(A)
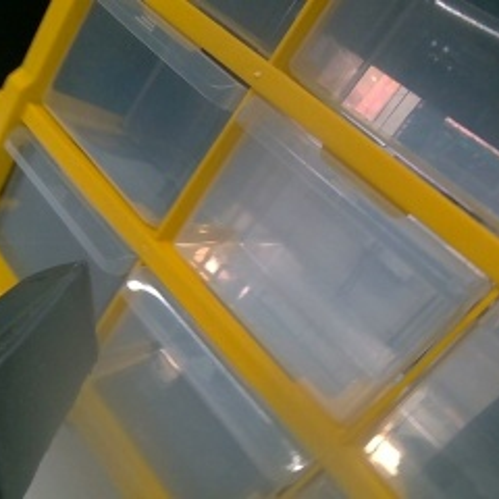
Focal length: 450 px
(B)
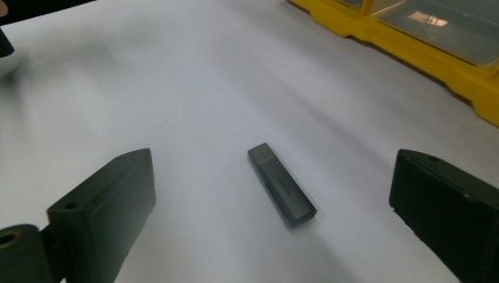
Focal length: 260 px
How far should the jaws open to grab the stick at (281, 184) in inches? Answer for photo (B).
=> 0.7 inches
